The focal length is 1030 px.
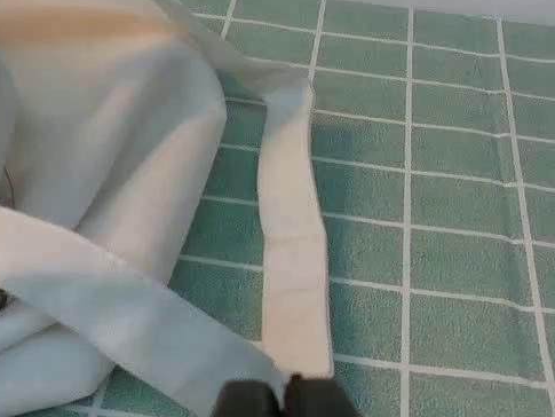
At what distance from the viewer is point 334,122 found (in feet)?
1.527

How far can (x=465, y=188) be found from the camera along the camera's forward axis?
0.435 meters

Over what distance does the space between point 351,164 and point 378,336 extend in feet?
0.336

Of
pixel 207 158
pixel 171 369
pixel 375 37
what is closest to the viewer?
pixel 171 369

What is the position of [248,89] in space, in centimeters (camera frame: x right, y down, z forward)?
(-1.3, -5.4, 46.8)

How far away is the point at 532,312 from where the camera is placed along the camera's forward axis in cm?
38.0

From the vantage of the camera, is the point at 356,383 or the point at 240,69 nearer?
the point at 356,383

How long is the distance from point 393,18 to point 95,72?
0.226m

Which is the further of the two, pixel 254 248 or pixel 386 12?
pixel 386 12

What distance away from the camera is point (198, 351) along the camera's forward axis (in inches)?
11.49

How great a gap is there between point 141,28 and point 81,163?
3.15 inches

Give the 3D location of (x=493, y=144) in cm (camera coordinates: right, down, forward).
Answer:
(9.6, -2.8, 46.4)

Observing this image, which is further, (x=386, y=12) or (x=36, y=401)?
(x=386, y=12)

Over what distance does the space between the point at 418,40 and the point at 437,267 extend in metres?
0.175

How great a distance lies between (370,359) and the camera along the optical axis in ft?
1.148

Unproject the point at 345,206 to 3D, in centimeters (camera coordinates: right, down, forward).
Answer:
(2.7, -0.1, 41.6)

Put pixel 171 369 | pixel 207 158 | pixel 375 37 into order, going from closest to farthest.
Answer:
pixel 171 369 → pixel 207 158 → pixel 375 37

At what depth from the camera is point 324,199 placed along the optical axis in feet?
1.376

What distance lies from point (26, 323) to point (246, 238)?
122 millimetres

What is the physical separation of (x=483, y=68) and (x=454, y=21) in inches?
1.85

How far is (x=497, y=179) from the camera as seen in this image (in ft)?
1.456

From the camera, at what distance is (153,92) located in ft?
1.225

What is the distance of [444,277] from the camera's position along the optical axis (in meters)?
0.389
